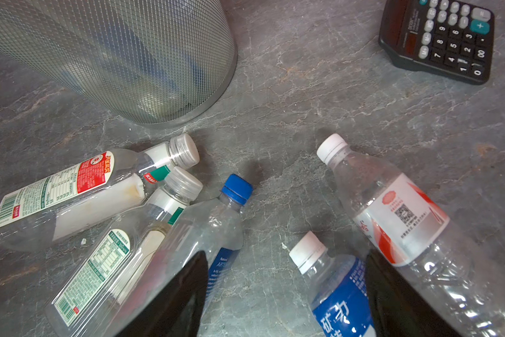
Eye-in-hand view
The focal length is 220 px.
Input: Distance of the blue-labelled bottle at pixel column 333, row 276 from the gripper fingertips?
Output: About 11.1cm.
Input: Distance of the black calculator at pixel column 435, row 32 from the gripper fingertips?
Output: About 33.2cm.
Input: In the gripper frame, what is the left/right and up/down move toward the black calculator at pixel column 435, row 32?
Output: Right 20.5cm, then up 7.6cm.
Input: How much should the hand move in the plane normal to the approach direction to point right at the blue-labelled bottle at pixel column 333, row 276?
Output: Right 4.3cm, then down 8.9cm.
